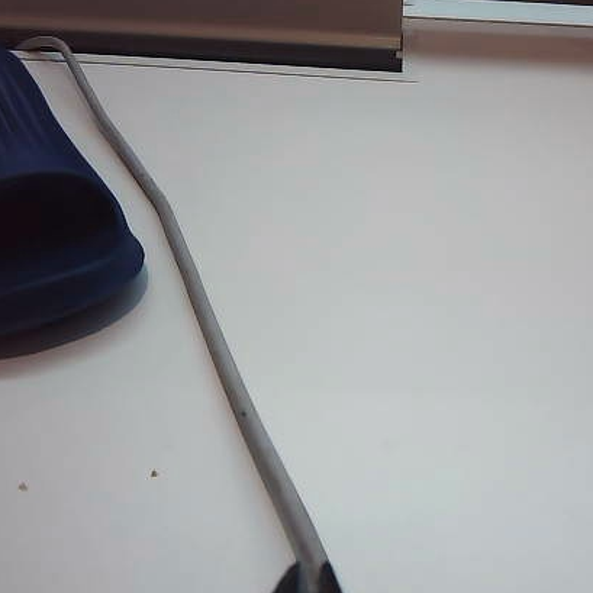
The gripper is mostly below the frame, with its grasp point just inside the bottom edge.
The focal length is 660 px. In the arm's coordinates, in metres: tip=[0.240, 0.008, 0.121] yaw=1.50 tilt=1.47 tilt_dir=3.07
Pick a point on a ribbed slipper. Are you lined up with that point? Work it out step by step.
Ribbed slipper: at (3, 216)
Where the gripper would land if lowered vertically: below the picture
Offset right in the picture ≈ -0.157 m
Offset up in the picture ≈ 0.202 m
Picture right, in the arm's axes = (cos(yaw), sin(yaw)) = (cos(1.50), sin(1.50)) = (0.071, 0.997)
Picture up, in the arm's axes = (-sin(yaw), cos(yaw)) = (-0.997, 0.071)
Move = offset right * picture right + offset up * picture up = -0.157 * (0.071, 0.997) + 0.202 * (-0.997, 0.071) = (-0.213, -0.142) m
Target = tip + move = (0.240, 0.008) + (-0.213, -0.142) = (0.027, -0.134) m
Length of the move = sqrt((-0.213)^2 + (-0.142)^2) = 0.256 m
Lined up (within 0.02 m)? 0.256 >= 0.02, so no
